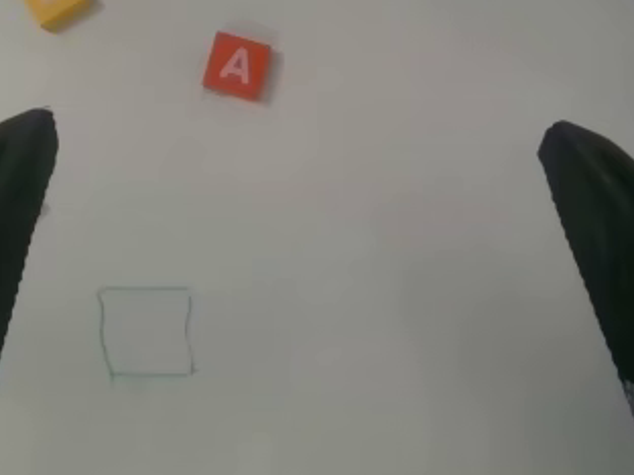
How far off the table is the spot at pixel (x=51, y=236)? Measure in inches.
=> Its height is 0.0 inches.
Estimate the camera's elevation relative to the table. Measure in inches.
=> It's 14.2 inches up.
